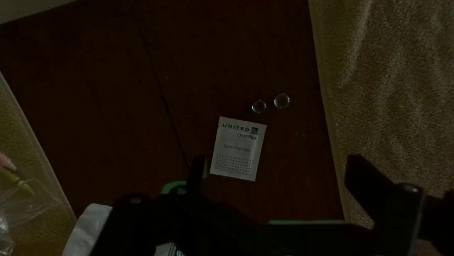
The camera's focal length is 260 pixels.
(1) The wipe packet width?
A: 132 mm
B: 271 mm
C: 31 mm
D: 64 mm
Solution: D
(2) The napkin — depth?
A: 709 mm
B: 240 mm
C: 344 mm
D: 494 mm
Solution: C
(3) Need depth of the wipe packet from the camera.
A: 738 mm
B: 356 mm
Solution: B
